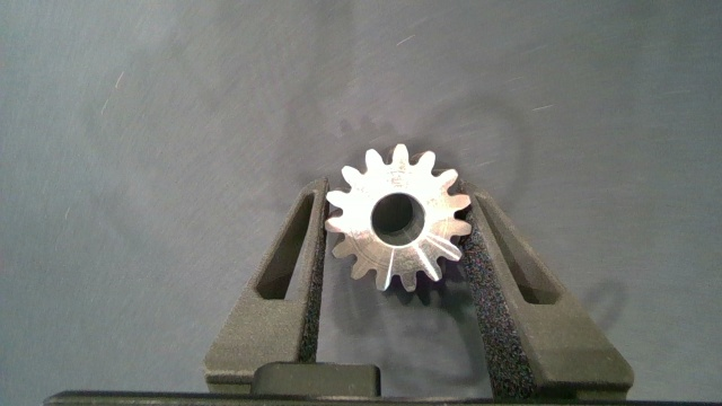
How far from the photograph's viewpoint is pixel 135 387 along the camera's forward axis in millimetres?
151

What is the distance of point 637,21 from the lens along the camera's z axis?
0.139m

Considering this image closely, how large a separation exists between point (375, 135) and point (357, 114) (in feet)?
0.036

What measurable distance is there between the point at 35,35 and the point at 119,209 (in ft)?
0.243

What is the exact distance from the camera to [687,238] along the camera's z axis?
14.5cm

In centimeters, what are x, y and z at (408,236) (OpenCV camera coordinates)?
(1.5, 1.1, 11.5)

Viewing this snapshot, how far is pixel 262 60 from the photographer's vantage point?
0.141 metres

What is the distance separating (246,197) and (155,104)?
51 mm

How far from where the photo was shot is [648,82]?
14.1 centimetres

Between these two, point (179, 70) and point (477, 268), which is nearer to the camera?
point (477, 268)

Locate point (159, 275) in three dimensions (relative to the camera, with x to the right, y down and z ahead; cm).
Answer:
(-8.2, 3.0, 14.8)

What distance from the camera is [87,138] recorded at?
14.4 cm

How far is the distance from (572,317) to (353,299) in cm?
8.9

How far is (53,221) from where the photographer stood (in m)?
0.147

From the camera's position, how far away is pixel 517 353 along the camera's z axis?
0.237 feet

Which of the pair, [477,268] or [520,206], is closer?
[477,268]
